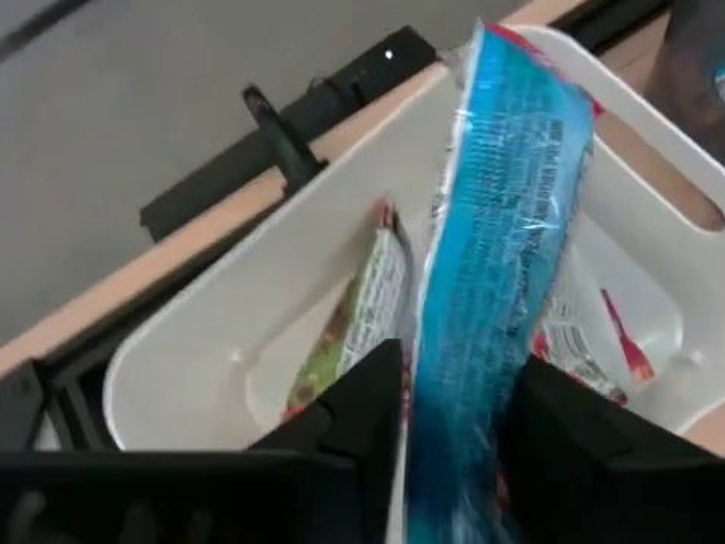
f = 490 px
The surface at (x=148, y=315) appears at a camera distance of 24.2cm.
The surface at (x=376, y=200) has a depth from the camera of 19.1cm.
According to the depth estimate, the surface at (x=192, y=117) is 132.7cm from the camera.
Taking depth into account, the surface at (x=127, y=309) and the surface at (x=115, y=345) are 1.8cm apart.
